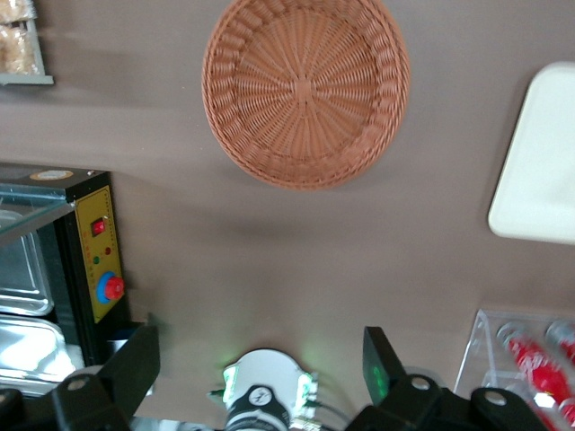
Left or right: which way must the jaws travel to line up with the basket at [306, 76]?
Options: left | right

right

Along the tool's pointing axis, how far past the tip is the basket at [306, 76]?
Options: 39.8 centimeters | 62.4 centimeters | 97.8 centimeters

39.8 centimeters

